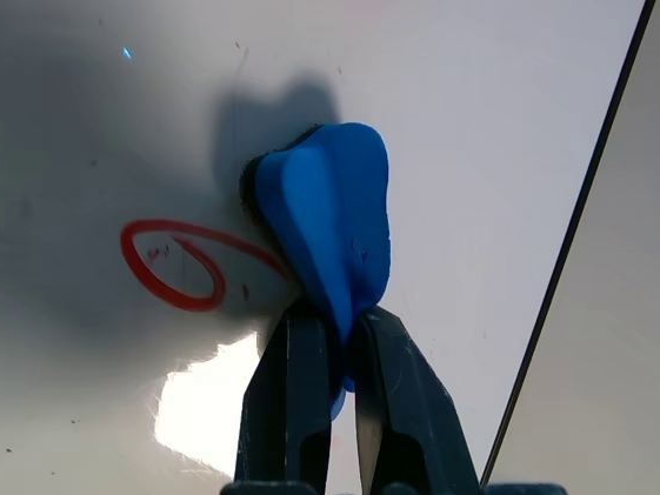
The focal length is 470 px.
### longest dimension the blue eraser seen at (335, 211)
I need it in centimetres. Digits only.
4.2

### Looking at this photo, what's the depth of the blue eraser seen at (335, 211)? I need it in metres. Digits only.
0.108

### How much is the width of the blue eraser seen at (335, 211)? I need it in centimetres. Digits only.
3.0

